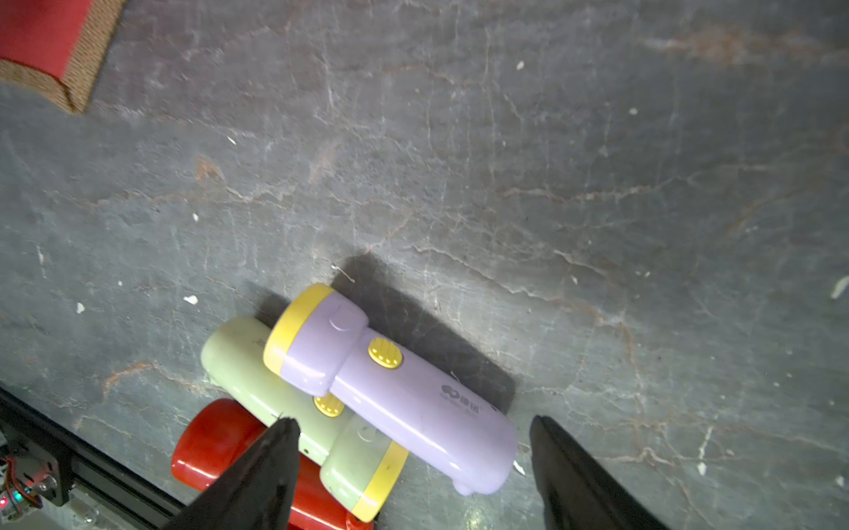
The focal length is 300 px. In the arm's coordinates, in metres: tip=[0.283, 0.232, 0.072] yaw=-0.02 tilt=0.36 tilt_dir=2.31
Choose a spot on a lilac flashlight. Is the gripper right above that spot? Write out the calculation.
Lilac flashlight: pixel (395, 381)
Where the gripper would land: (448, 340)
Error right in the picture ~ -0.019 m
Error up in the picture ~ -0.006 m
Picture right, in the arm's axes = (cos(yaw), sin(yaw)) = (cos(-0.02), sin(-0.02)) = (1.000, -0.020)
Picture up, in the arm's axes = (-sin(yaw), cos(yaw)) = (0.020, 1.000)
Move = error right * picture right + error up * picture up = -0.019 * (1.000, -0.020) + (-0.006) * (0.020, 1.000) = (-0.019, -0.006) m
Goal = tip + move = (0.283, 0.232) + (-0.019, -0.006) = (0.264, 0.226) m
Length of the move = sqrt((-0.019)**2 + (-0.006)**2) = 0.01992 m
Lined up (within 0.02 m)? 0.01992 < 0.02, so yes
